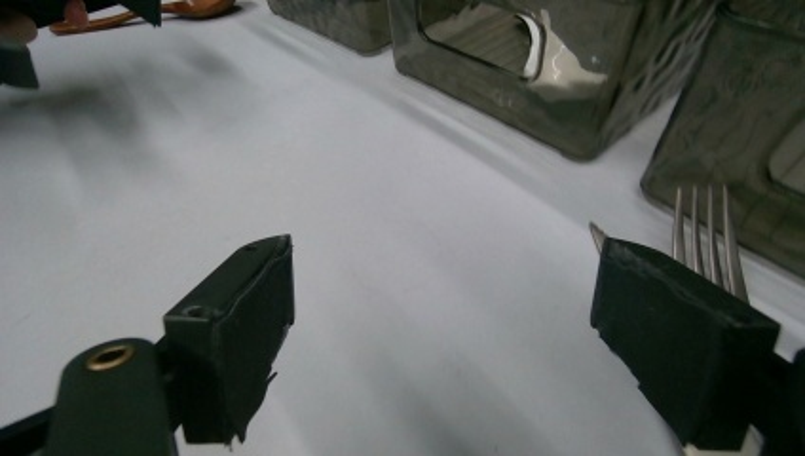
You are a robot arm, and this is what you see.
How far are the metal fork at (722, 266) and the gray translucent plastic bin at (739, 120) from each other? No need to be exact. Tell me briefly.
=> Best guess: 54 millimetres.
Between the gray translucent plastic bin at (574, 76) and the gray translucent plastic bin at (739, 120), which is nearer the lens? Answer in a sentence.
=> The gray translucent plastic bin at (739, 120) is nearer the lens.
